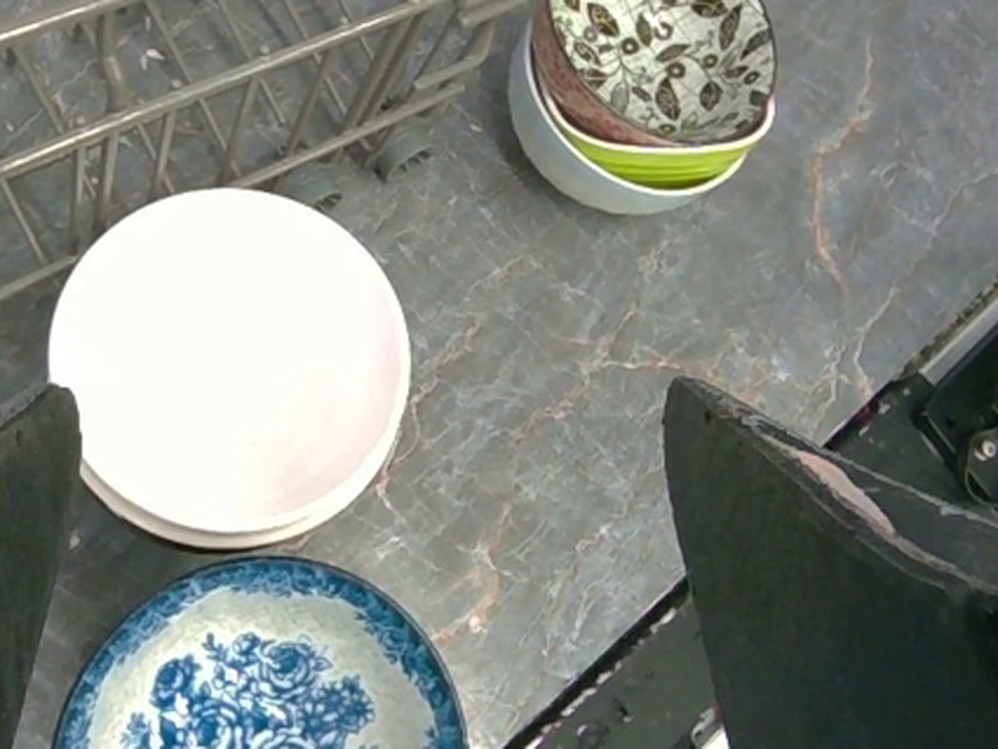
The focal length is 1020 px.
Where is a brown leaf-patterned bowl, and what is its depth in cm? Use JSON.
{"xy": [651, 27], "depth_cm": 48.7}
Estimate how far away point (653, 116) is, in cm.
47.2
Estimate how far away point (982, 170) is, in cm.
60.1
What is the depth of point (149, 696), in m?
0.313
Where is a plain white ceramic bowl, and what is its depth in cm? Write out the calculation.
Position in the image: (228, 355)
Endpoints: (176, 198), (292, 533)
Size in the image = √((292 - 176)² + (533 - 198)²) = 355 px
True size ≈ 11.2 cm
Distance = focal length × true size / size in the image = 1020 × 11.2 / 355 = 32.2 cm
